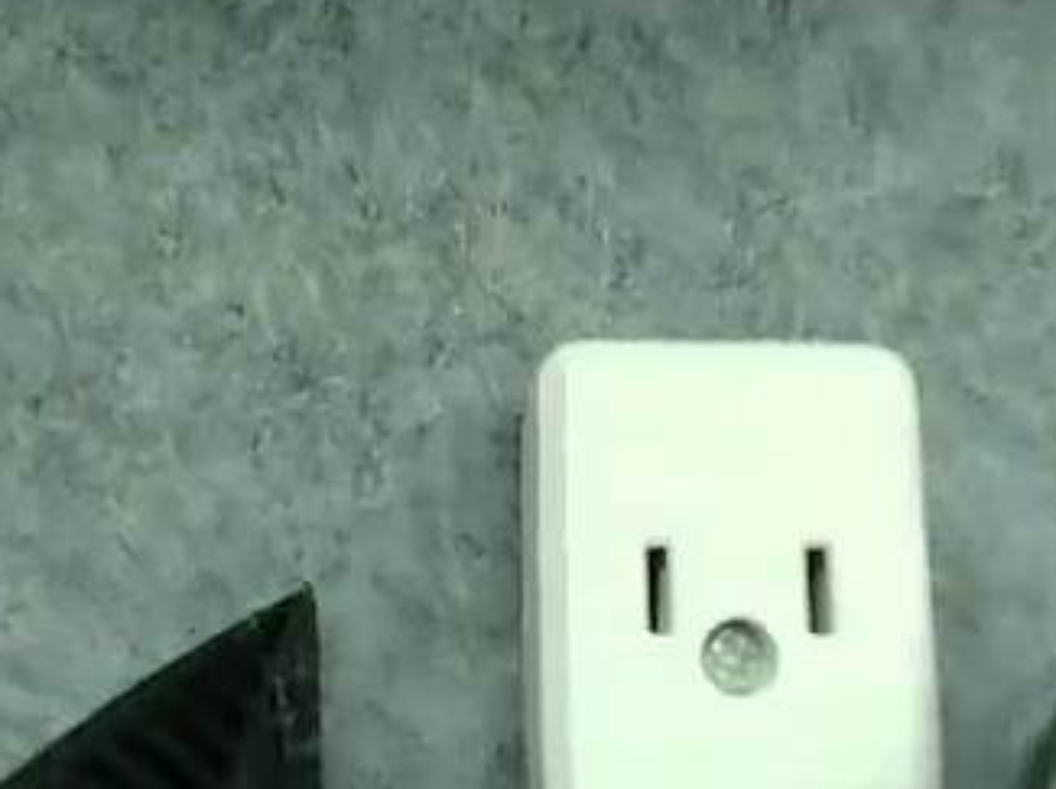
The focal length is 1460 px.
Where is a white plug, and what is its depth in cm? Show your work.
Location: (732, 660)
Endpoints: (527, 724), (937, 719)
Span in the image = sqrt((937 - 527)**2 + (724 - 719)**2) = 410 px
Real span ~ 3.1 cm
Distance from the camera = focal length * real span / span in the image = 1460 * 3.1 / 410 = 11.0 cm
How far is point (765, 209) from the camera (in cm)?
13.3
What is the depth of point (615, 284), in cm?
13.2
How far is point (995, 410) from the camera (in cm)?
12.9
